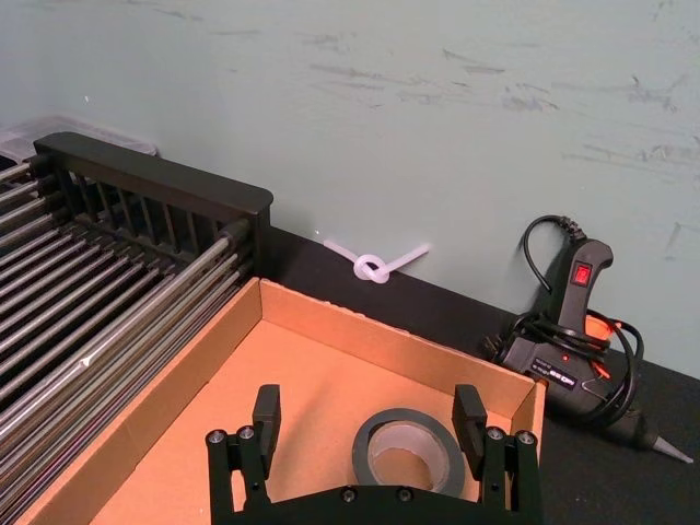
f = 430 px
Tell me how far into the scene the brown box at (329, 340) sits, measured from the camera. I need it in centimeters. 31.2 cm
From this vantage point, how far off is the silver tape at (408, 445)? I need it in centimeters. 25.3 cm
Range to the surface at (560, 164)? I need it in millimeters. 271 mm
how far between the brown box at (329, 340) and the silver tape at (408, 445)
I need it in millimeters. 93 mm
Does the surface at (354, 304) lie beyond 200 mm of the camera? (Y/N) Y
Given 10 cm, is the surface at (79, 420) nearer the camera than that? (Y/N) N
